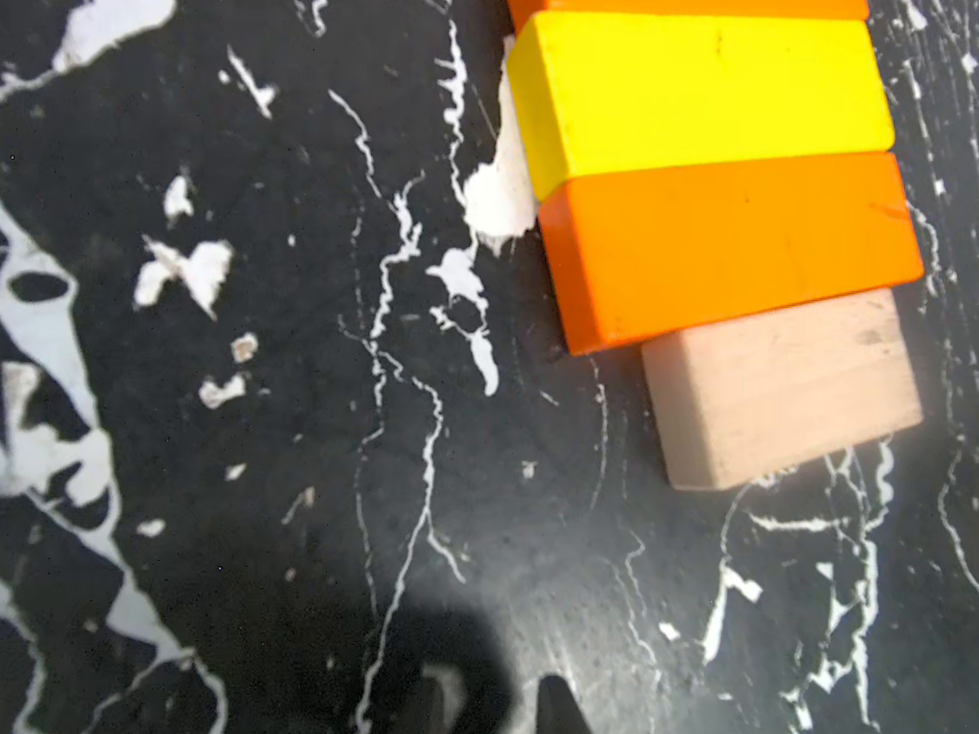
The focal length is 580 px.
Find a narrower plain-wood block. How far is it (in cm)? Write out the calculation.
Location: (778, 392)
Edge pixels: (764, 313), (800, 463)
Apparent size = √((800 − 764)² + (463 − 313)²) = 154 px
True size ≈ 2.8 cm
Depth = focal length × true size ÷ apparent size = 580 × 2.8 ÷ 154 = 10.5 cm
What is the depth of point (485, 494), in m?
0.107
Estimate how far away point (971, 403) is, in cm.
15.6
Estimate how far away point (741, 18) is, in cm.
12.2
